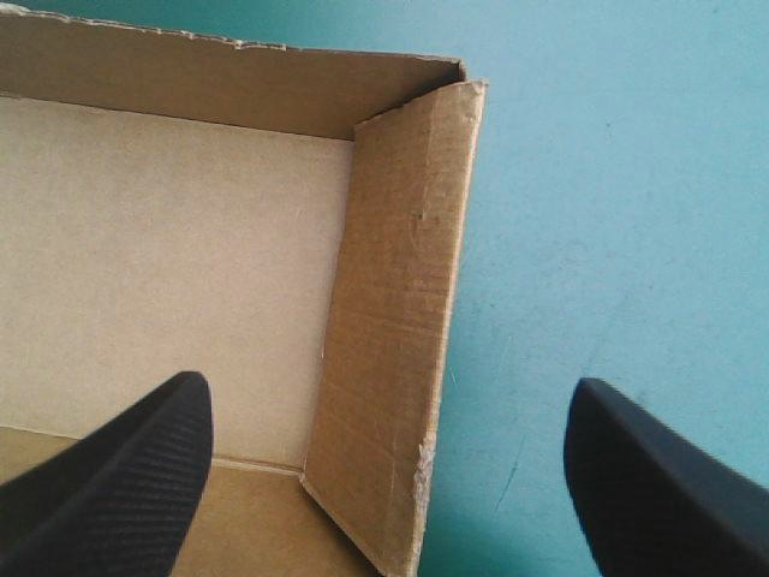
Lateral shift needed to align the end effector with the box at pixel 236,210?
3.1 in left, more or less.
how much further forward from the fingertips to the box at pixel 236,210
Estimated 7.8 in.
